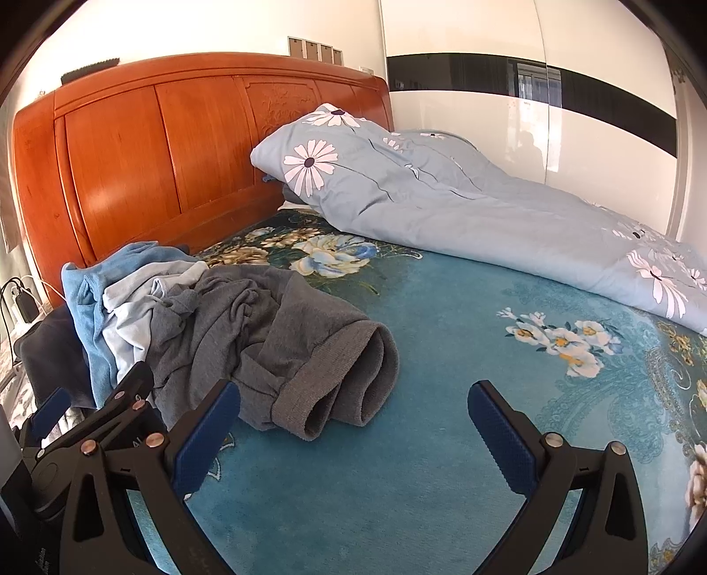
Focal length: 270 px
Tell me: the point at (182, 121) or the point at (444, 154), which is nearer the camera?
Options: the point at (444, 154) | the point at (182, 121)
the point at (182, 121)
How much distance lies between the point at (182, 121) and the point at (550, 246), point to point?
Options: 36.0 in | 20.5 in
36.0 in
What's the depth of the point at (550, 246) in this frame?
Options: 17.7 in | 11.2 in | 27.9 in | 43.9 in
17.7 in
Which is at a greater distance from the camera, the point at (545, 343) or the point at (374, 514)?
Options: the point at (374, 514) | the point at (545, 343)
the point at (545, 343)
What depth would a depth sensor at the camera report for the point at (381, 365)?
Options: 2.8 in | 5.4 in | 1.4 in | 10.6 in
10.6 in
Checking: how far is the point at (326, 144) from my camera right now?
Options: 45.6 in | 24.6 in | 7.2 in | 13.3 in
24.6 in
